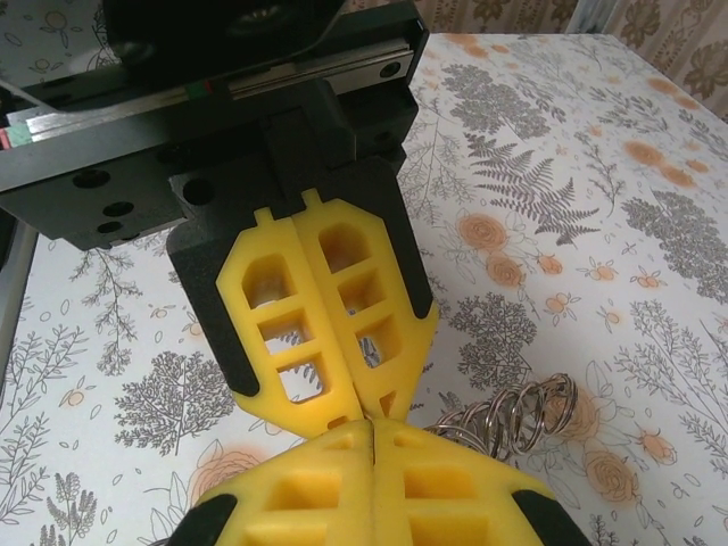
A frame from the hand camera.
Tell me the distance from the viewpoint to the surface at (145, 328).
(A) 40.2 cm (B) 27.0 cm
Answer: B
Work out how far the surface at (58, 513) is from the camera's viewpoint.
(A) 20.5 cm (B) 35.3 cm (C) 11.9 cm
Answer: A
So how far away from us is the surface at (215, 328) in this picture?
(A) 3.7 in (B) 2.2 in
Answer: A
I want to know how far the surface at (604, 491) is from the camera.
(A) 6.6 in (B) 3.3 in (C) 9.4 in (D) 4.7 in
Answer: C
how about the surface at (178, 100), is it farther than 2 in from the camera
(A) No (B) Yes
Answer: B
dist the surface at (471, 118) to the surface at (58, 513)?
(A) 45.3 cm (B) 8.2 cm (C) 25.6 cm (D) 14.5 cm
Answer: A
